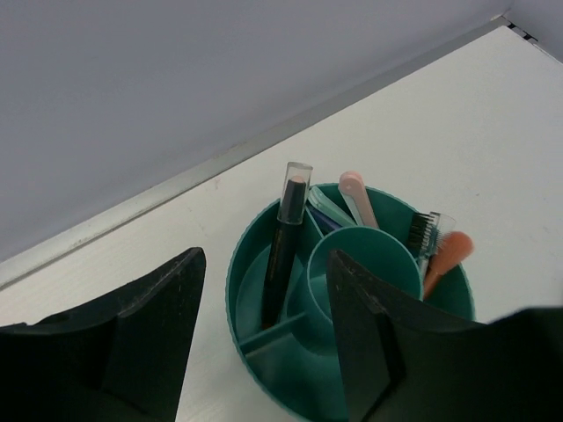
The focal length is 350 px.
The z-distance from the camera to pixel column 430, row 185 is 35.7 cm.
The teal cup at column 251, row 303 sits 26.0 cm from the camera.
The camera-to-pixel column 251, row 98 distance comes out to 33.9 cm.
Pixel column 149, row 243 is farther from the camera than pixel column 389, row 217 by 6.2 cm.
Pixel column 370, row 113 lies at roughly 39.5 cm from the camera.
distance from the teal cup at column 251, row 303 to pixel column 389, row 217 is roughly 12.0 cm
